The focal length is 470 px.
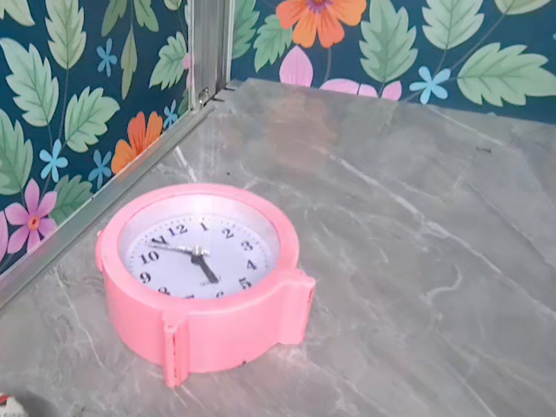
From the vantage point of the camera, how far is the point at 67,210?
372 mm

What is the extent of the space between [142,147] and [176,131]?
4.7 cm

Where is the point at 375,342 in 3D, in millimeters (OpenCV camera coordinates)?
(47, 66, 257)

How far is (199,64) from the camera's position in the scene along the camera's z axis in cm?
52.2

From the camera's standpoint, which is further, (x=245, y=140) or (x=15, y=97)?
(x=245, y=140)

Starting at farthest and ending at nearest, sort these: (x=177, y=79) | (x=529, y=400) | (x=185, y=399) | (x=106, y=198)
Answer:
(x=177, y=79) → (x=106, y=198) → (x=529, y=400) → (x=185, y=399)

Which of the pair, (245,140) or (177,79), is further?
(177,79)

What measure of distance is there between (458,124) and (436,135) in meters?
0.03

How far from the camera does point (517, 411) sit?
9.32 inches

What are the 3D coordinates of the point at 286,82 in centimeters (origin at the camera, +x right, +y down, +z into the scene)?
(0.2, -12.7, 55.5)

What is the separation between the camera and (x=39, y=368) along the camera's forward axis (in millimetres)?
213

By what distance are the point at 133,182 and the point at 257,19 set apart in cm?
25.6

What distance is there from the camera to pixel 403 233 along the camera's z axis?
336mm

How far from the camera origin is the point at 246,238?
10.14 inches

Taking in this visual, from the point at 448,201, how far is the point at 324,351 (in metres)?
0.17

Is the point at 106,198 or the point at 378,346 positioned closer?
the point at 378,346

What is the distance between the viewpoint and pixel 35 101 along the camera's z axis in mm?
324

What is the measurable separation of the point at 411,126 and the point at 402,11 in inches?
4.07

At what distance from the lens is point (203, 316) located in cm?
20.6

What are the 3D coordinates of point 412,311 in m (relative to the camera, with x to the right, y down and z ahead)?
(0.069, 0.055, 0.279)

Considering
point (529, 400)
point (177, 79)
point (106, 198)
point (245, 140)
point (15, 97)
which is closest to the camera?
point (529, 400)

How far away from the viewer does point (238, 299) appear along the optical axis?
214 millimetres

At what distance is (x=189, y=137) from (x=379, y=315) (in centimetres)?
23.7
